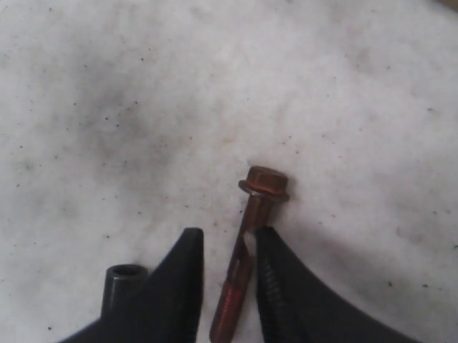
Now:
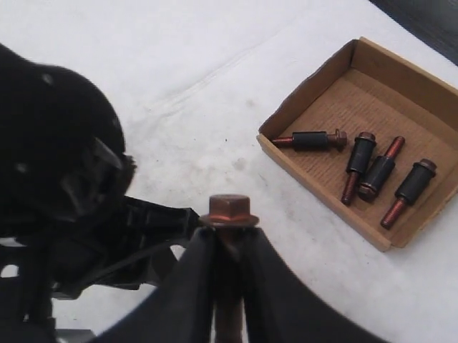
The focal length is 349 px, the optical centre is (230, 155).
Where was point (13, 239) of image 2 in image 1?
out of view
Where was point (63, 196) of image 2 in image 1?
moved
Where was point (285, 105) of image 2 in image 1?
out of view
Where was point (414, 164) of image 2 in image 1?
out of view
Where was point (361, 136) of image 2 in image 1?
out of view
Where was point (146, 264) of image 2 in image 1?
moved
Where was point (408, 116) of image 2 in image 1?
out of view
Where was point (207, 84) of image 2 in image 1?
out of view
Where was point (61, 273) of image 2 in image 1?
moved
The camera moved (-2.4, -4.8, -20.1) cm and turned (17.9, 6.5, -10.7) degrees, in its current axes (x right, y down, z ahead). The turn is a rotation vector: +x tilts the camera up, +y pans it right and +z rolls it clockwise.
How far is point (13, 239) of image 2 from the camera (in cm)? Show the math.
In image 1: out of view, so can't triangulate
Estimated depth ~ 17.0 cm
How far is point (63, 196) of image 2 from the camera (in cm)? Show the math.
In image 1: it moved, so can't triangulate
Estimated depth ~ 15.1 cm
